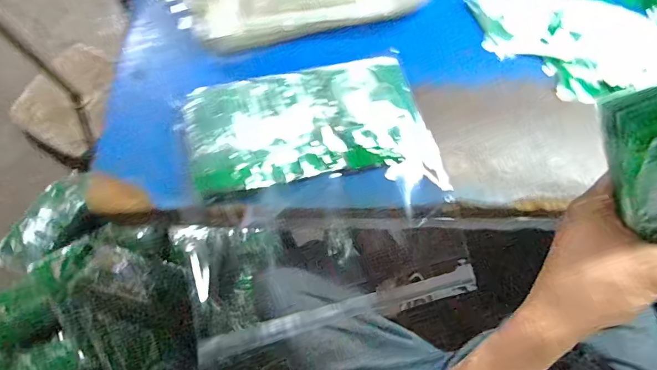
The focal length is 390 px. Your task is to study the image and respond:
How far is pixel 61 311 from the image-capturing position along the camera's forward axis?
0.964 meters

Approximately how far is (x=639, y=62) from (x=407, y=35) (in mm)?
315

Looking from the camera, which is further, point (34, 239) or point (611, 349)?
point (34, 239)

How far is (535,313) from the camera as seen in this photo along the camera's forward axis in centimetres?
28.1

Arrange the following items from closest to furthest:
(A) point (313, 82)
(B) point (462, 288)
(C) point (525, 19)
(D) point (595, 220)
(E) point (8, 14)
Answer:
1. (D) point (595, 220)
2. (B) point (462, 288)
3. (A) point (313, 82)
4. (C) point (525, 19)
5. (E) point (8, 14)

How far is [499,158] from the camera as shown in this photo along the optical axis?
0.488 m

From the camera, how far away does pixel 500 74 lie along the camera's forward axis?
530 mm

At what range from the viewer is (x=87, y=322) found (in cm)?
95.1

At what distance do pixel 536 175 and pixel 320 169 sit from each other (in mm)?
260

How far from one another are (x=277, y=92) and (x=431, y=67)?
0.713 feet

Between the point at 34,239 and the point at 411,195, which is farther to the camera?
the point at 34,239

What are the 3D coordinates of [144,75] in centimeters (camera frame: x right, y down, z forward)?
(-24.0, -14.4, 51.2)

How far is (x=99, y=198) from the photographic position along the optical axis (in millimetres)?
476

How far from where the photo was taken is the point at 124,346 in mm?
920

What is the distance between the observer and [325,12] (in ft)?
1.745

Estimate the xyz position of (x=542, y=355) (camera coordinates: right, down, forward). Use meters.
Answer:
(0.150, 0.120, 0.274)

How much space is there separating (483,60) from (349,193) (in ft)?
0.886

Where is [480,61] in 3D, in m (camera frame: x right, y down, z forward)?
(0.209, -0.170, 0.539)

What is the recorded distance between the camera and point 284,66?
53.7 cm

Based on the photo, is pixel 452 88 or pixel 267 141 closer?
pixel 267 141

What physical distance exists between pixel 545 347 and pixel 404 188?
23.0 cm

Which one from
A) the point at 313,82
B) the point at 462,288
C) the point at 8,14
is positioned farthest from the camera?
the point at 8,14

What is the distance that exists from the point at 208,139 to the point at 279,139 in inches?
3.38
